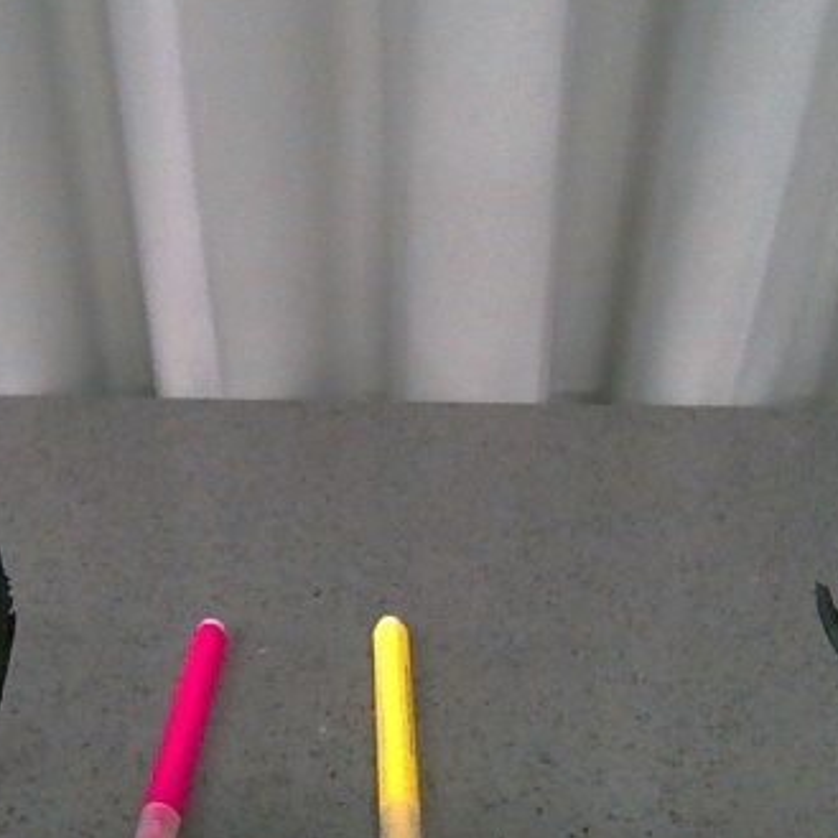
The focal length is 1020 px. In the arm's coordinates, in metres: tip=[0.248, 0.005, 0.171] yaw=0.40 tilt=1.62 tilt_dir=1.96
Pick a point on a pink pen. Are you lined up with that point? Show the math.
Pink pen: at (192, 706)
Going straight down, the gripper lands: below the picture
Offset right in the picture ≈ -0.071 m
Offset up in the picture ≈ 0.230 m
Picture right, in the arm's axes = (cos(yaw), sin(yaw)) = (cos(0.40), sin(0.40)) = (0.921, 0.389)
Picture up, in the arm's axes = (-sin(yaw), cos(yaw)) = (-0.389, 0.921)
Move = offset right × picture right + offset up × picture up = -0.071 × (0.921, 0.389) + 0.230 × (-0.389, 0.921) = (-0.155, 0.184) m
Goal = tip + move = (0.248, 0.005) + (-0.155, 0.184) = (0.093, 0.189) m
Length of the move = √((-0.155)² + 0.184²) = 0.241 m
Lined up (within 0.02 m)? 0.241 ≥ 0.02, so no
